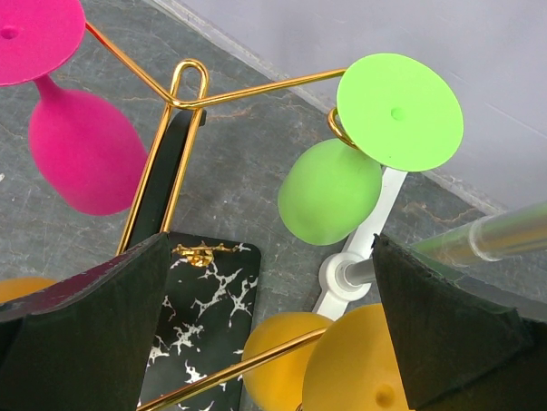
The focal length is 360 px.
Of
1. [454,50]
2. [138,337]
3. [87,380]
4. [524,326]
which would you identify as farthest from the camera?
[454,50]

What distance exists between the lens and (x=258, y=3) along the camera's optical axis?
1.417 feet

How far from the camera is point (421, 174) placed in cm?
49.8

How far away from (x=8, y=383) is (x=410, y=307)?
0.331 ft

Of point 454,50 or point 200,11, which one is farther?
point 200,11

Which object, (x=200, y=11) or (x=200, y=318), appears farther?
(x=200, y=11)

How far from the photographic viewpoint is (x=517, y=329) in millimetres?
62

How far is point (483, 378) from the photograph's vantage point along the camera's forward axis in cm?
7.3

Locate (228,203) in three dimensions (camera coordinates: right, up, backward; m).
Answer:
(-0.058, 0.002, -0.454)

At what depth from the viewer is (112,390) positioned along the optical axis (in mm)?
97

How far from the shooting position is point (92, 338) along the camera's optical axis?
0.086 metres

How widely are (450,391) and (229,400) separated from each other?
33.6 centimetres

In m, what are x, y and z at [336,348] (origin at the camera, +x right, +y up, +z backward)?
(0.025, -0.058, -0.144)

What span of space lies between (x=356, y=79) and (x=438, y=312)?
0.141 metres

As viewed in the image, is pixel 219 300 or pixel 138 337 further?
pixel 219 300

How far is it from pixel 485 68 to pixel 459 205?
215 millimetres

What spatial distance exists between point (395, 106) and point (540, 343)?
0.160 m

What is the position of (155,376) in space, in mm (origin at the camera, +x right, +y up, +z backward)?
(-123, -178, -368)

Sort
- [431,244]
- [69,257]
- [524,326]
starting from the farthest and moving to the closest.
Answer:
1. [69,257]
2. [431,244]
3. [524,326]

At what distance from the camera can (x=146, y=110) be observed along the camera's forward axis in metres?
0.483

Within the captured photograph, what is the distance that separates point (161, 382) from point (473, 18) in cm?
45.4

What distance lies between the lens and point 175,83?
7.42 inches

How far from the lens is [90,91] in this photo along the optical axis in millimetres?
484
